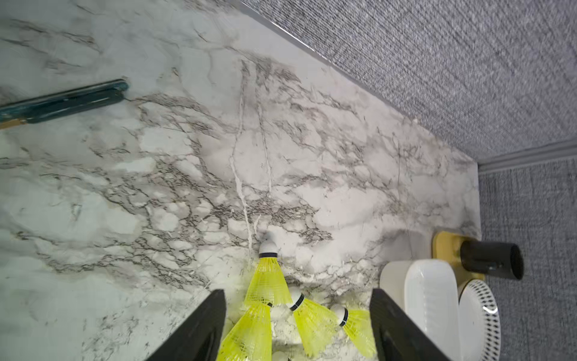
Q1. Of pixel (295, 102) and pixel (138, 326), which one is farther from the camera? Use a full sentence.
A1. Comparing how far pixel (138, 326) and pixel (295, 102) are from the camera, the farther is pixel (295, 102).

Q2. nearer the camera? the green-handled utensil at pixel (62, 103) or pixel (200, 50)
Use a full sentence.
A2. In the depth comparison of the green-handled utensil at pixel (62, 103) and pixel (200, 50), the closer one is the green-handled utensil at pixel (62, 103).

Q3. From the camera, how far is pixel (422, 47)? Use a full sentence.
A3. From where the picture was taken, pixel (422, 47) is about 39.3 centimeters away.

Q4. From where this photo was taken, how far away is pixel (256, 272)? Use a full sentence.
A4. From the lens, pixel (256, 272) is about 26.6 centimeters away.

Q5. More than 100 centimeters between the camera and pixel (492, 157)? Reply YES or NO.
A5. NO.

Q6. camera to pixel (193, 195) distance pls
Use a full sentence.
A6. The distance from the camera to pixel (193, 195) is 26.4 centimeters.

